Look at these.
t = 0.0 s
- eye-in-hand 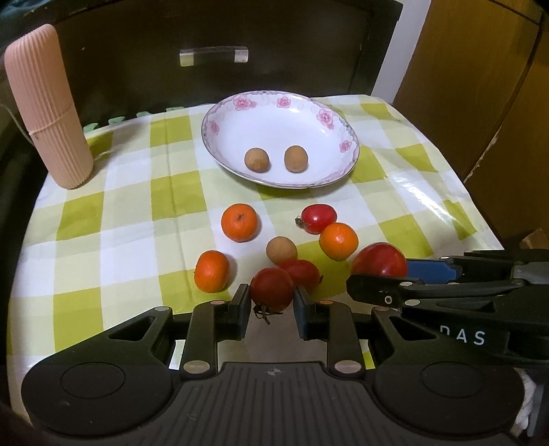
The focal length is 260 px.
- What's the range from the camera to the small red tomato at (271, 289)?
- 14.4 cm
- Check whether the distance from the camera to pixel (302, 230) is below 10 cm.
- No
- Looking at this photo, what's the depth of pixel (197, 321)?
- 8.9 cm
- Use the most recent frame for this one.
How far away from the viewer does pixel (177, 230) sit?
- 23.0 cm
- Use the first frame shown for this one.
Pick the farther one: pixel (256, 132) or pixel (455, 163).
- Pixel (455, 163)
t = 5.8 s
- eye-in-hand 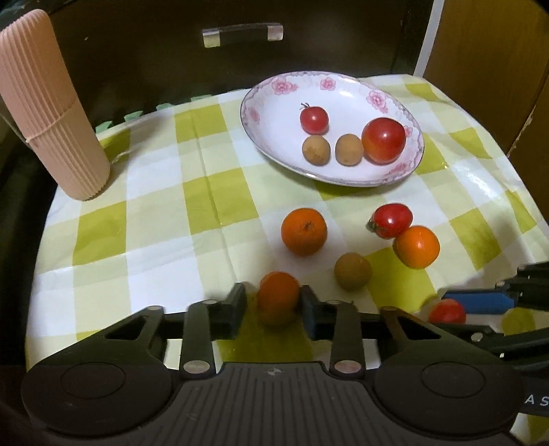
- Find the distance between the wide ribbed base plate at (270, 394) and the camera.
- 5.0 cm
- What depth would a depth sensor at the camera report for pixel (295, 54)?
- 27.2 cm
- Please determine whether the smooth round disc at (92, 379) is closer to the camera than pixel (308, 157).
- Yes
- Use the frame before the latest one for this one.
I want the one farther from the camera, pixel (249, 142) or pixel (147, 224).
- Pixel (249, 142)
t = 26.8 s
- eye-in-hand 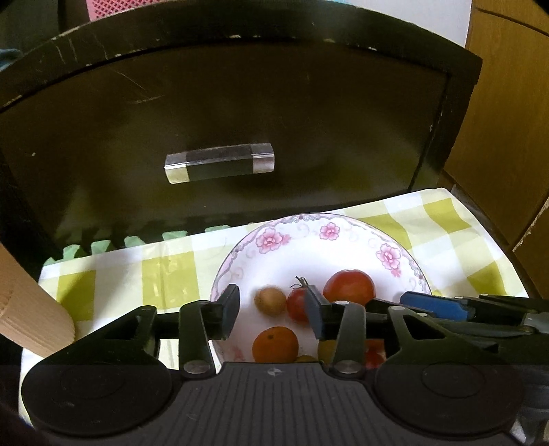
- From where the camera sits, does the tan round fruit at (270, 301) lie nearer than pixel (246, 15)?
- No
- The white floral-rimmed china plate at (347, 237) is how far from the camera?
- 24.2 cm
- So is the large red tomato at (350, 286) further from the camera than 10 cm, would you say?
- Yes
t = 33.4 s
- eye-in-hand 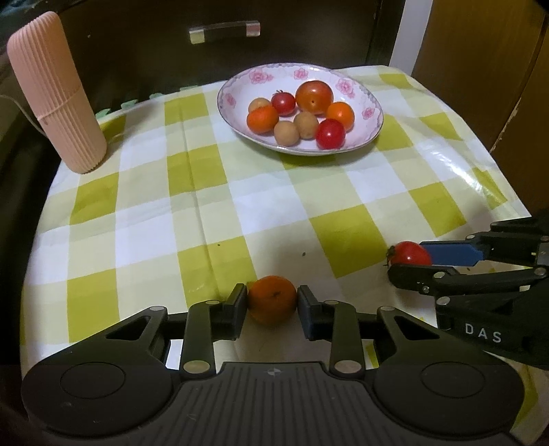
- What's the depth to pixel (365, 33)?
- 29.3 cm
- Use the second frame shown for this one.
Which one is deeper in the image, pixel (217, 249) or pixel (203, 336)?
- Pixel (217, 249)
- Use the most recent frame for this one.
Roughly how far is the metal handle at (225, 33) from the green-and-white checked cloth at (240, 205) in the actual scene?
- 23.5 cm
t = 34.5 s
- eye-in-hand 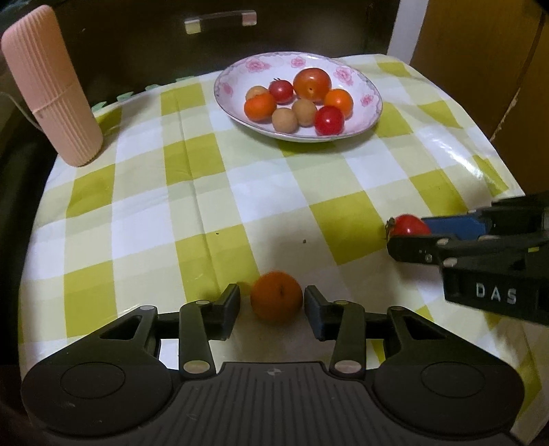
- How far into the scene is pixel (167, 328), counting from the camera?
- 9.4 cm
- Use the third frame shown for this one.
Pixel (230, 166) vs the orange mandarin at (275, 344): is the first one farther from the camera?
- Yes
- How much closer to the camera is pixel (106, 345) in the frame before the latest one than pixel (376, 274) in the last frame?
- 12.4 cm
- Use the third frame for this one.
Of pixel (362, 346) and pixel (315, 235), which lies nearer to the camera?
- Pixel (362, 346)
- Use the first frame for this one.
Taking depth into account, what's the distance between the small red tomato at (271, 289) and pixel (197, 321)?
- 6.2 cm
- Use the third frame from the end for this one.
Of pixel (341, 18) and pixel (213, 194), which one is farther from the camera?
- Pixel (213, 194)
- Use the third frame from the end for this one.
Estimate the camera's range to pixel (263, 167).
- 21.2 cm
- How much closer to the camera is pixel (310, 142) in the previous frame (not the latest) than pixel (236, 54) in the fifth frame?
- 4.6 cm
